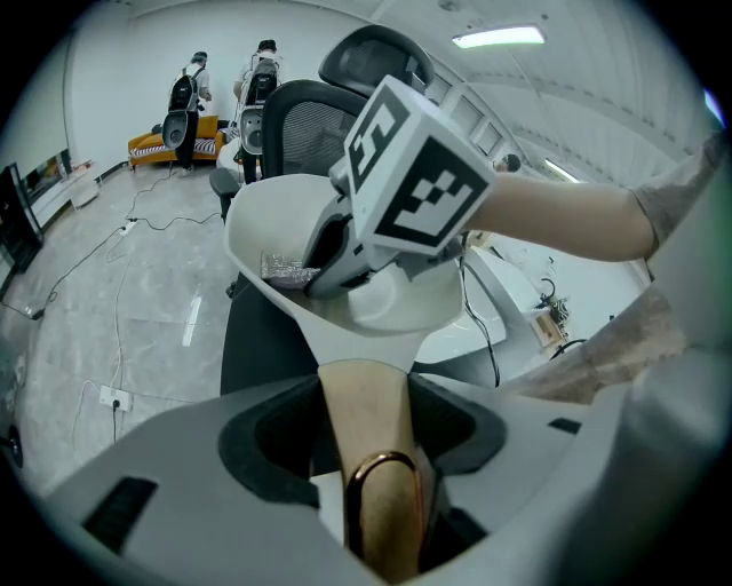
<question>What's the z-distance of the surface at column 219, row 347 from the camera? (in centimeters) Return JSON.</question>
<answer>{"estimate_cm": 74.6}</answer>
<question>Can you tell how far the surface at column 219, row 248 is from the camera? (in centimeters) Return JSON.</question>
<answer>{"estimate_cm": 107.6}</answer>
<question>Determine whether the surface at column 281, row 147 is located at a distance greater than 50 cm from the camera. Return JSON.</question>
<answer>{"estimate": false}</answer>
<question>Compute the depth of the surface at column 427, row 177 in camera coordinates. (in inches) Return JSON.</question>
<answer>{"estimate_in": 2.5}</answer>
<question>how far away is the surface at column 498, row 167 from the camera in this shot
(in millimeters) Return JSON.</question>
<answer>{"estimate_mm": 1321}</answer>
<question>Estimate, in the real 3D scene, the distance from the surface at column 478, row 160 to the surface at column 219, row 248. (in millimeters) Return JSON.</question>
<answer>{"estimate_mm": 1577}</answer>
